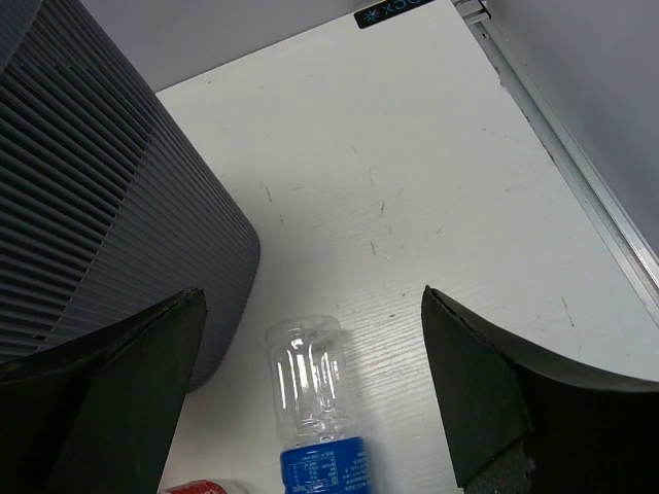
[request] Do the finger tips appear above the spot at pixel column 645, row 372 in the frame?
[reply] yes
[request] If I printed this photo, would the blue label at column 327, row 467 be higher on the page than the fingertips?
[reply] no
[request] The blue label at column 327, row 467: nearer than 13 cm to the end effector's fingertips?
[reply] no
